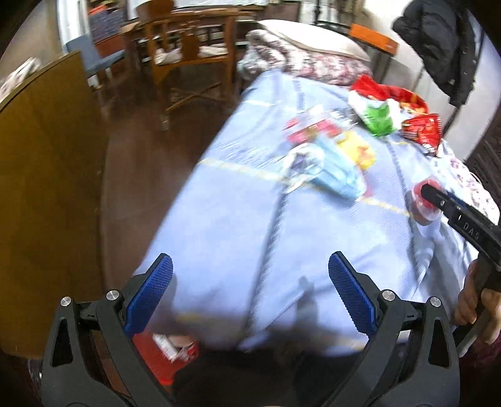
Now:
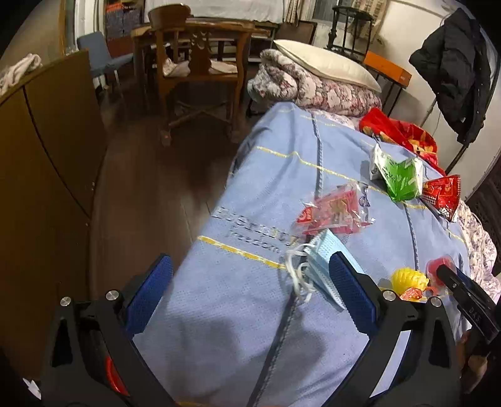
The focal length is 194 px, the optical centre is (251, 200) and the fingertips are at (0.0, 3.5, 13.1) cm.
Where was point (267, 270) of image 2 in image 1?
[258, 179]
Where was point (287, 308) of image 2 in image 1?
[276, 208]
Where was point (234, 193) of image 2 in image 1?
[227, 131]
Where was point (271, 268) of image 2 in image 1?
[261, 177]
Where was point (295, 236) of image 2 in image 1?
[281, 155]
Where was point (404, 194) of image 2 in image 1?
[383, 129]
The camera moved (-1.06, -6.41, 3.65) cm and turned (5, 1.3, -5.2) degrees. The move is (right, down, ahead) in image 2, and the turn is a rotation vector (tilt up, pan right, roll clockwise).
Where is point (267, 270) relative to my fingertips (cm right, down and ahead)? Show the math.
In image 1: (258, 179)
Lens distortion: small
Without the rotation = (258, 179) rotated by (-5, -1.3, 5.2) degrees = (255, 197)
Parallax in y = 197 - 270 = -73 px
Pixels from centre = 197 - 200 = -3 px
Depth = (focal length · move down - pixels from centre · move ahead) / parallax = (194 · (-6.41) - (-3) · 3.65) / (-73) = (-1243.54 - (-10.95)) / (-73) = -1232.59 / (-73) = 16.9 cm
Right of the camera ≈ 1.5 cm
Down from the camera ≈ 6.4 cm
From the fingertips = (right, down, depth) - fingertips = (1.5, 6.4, 16.9) - (0.0, 3.5, 13.1) = (1.5, 2.9, 3.8) cm
Would closing now pinch that exact spot? no
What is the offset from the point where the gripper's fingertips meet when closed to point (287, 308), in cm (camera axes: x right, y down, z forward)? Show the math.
In image 1: (276, 208)
Lens distortion: too large to triangulate
Depth ≈ 13.9 cm
Right of the camera ≈ 2.9 cm
Down from the camera ≈ 8.8 cm
From the fingertips = (right, down, depth) - fingertips = (2.9, 8.8, 13.9) - (0.0, 3.5, 13.1) = (2.9, 5.3, 0.8) cm
Would closing now pinch that exact spot? no
